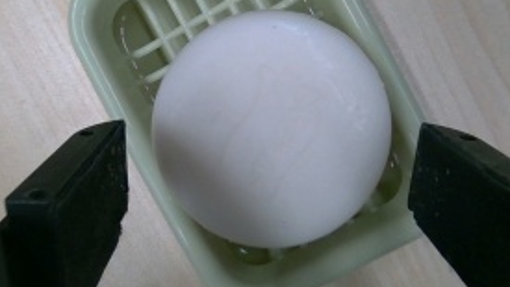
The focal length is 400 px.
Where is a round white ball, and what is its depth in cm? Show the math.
Position in the image: (271, 123)
Edge pixels: (271, 10), (271, 249)
Apparent size = 249 - 10 = 239 px
True size ≈ 6.4 cm
Distance = focal length × true size / apparent size = 400 × 6.4 / 239 = 10.7 cm
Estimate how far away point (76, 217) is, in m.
0.069
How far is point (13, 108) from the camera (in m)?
0.162
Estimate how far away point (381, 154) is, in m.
0.106
